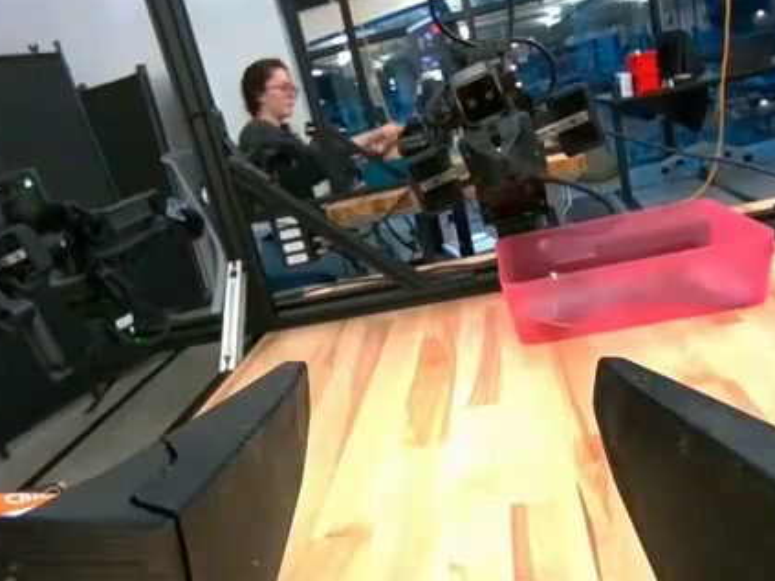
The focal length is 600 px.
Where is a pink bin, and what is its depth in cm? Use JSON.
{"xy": [662, 264], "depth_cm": 54.8}
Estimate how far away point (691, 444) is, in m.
0.083
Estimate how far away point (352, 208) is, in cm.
182.7
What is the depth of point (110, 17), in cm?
345.6
